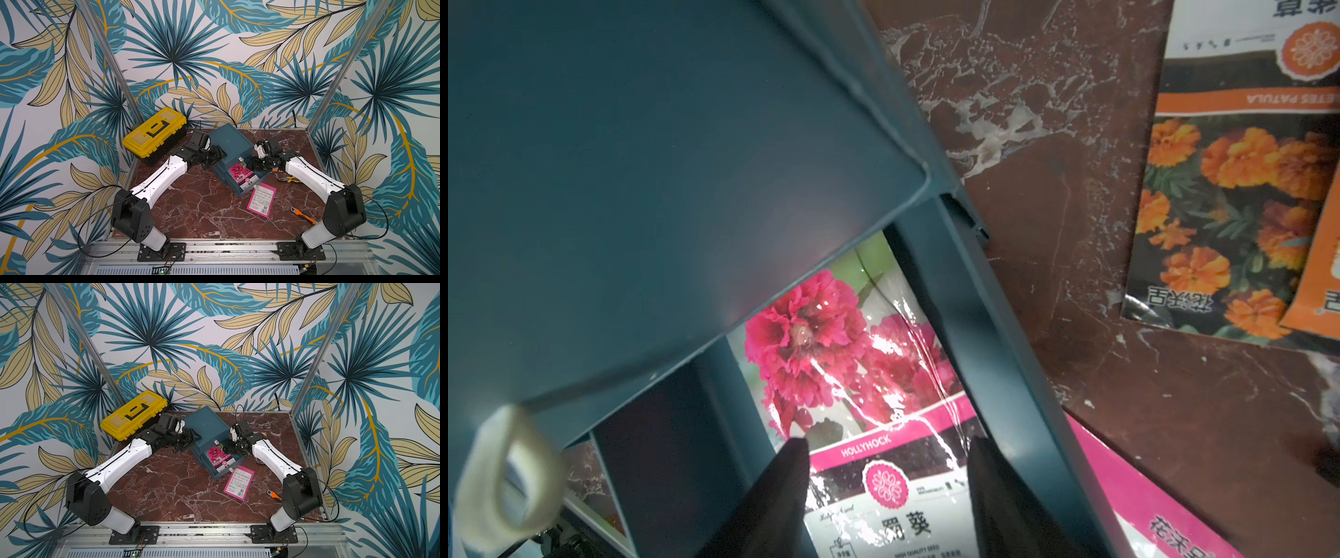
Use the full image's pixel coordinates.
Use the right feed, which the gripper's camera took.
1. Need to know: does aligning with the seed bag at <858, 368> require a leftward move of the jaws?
Yep
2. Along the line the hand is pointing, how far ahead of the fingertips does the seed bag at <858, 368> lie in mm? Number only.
53
